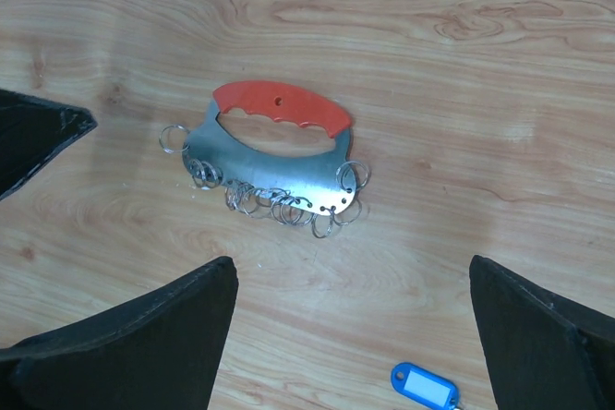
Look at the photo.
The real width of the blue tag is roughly 22 mm.
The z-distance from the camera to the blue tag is 278 mm.
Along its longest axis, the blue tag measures 49 mm.
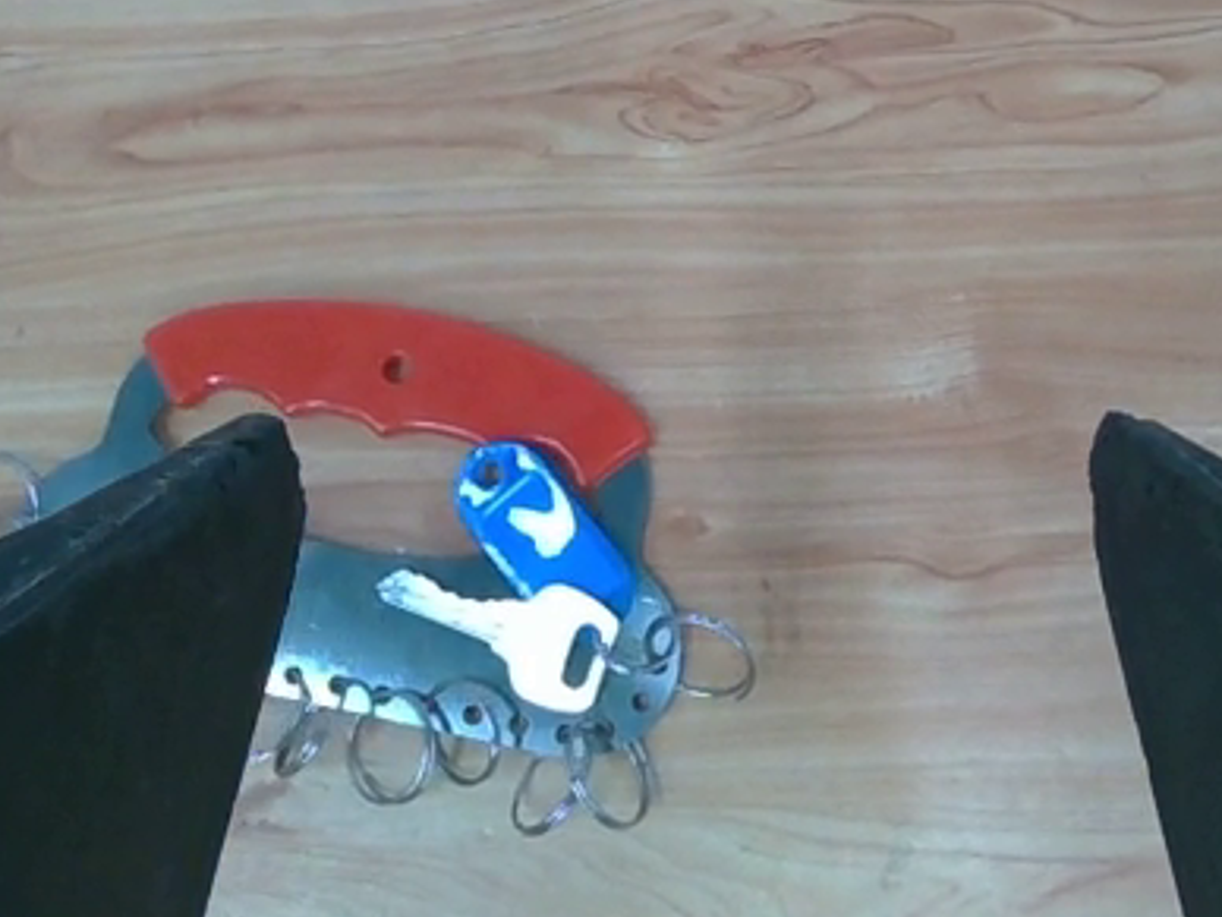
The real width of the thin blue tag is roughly 22 mm.
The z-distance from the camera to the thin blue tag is 292 mm.
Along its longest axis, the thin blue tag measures 39 mm.
